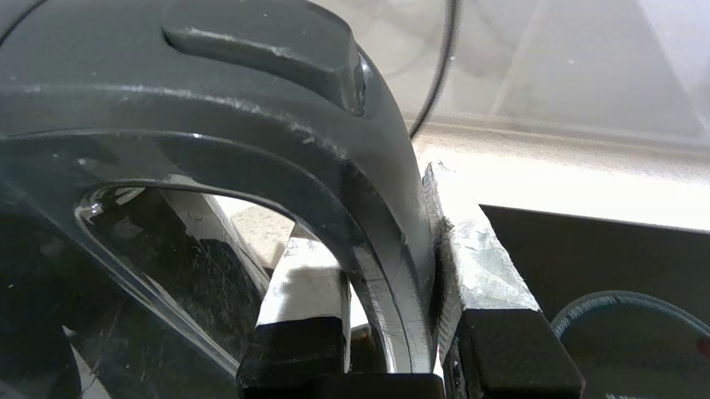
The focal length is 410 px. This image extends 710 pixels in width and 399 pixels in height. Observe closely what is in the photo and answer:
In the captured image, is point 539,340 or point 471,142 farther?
point 471,142

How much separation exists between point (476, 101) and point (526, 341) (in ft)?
1.189

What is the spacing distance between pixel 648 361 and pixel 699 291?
100 millimetres

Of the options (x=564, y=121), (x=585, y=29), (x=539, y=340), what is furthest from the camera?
(x=564, y=121)

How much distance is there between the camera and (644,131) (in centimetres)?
41.6

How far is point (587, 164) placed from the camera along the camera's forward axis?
44.8 centimetres

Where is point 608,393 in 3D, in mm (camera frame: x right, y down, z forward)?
(204, 156, 326)

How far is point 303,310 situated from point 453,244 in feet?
0.122

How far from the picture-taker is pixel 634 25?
12.85 inches

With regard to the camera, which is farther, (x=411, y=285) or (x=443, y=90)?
(x=443, y=90)

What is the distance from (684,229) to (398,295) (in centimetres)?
47.1

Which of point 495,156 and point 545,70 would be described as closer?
point 545,70

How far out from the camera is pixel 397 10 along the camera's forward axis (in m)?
0.331

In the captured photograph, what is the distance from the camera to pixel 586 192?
44.4 cm

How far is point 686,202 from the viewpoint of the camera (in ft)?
1.454

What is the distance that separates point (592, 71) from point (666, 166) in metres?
0.172

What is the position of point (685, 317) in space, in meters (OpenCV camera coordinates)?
(0.298, 0.106, 0.367)

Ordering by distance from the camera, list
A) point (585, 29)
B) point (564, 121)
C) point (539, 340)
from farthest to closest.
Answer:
point (564, 121) → point (585, 29) → point (539, 340)

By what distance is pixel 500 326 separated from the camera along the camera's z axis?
7.5 cm

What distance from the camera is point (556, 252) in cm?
40.0

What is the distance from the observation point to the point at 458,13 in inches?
12.95

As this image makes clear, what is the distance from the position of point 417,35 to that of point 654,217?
1.043ft

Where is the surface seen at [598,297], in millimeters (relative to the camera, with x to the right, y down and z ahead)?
(223, 90, 373)
